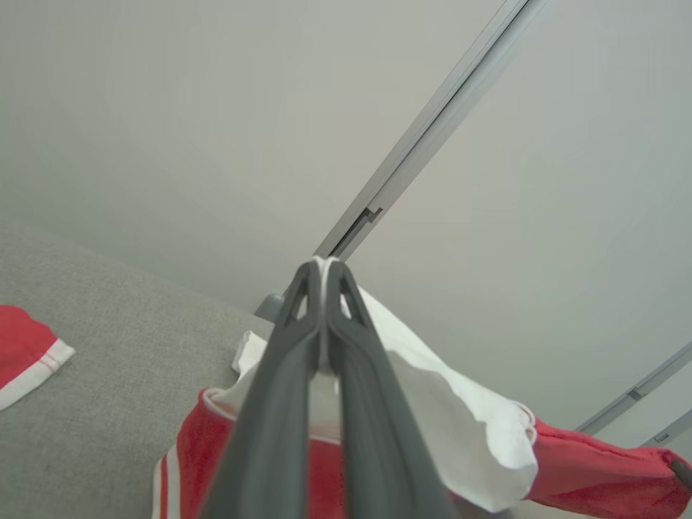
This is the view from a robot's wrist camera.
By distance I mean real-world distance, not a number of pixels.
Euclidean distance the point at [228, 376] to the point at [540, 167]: 65.9 centimetres
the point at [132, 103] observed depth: 50.1 centimetres
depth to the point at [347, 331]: 7.8 centimetres
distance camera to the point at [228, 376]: 31.2 centimetres
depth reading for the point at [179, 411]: 25.4 centimetres
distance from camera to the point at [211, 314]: 37.3 centimetres
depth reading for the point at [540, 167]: 67.7 centimetres
